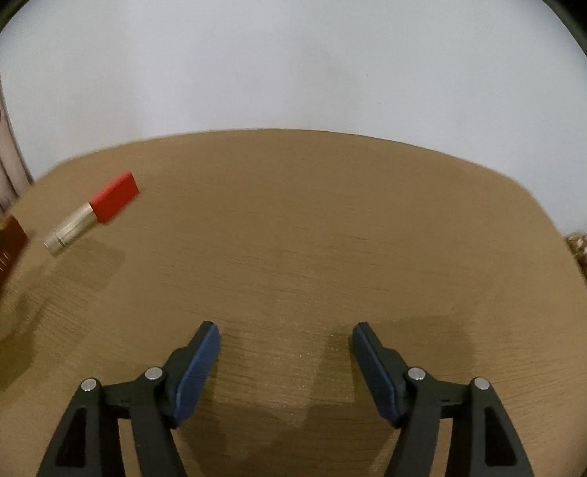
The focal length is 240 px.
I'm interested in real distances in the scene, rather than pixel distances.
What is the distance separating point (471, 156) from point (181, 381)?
0.497 m

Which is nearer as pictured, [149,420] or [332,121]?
[149,420]

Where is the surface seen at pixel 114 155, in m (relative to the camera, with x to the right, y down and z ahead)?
(-0.280, -0.139, 0.289)

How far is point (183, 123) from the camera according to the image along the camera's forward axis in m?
0.408

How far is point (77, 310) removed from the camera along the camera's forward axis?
0.442 ft

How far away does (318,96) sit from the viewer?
0.340m

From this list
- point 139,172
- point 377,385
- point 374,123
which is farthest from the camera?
point 374,123

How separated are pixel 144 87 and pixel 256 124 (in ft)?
0.844

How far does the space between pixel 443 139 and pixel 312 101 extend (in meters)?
0.232

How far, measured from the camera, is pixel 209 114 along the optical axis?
1.276 feet

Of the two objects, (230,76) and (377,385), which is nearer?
(377,385)

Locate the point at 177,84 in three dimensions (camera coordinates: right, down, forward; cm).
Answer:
(-20.8, -29.4, 34.5)

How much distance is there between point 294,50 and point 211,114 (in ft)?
0.633

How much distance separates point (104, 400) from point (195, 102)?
18.28 inches

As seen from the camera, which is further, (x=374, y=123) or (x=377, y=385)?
(x=374, y=123)

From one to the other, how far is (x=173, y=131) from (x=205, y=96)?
0.372 feet

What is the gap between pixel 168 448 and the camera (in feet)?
0.124

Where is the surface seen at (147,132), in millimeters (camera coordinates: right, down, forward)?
(-313, -240, 423)

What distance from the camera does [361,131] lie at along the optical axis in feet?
1.201

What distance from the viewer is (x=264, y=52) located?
0.296 metres

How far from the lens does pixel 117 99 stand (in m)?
0.365

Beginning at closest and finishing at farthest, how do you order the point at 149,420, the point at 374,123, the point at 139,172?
1. the point at 149,420
2. the point at 139,172
3. the point at 374,123

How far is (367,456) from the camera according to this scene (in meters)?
0.084
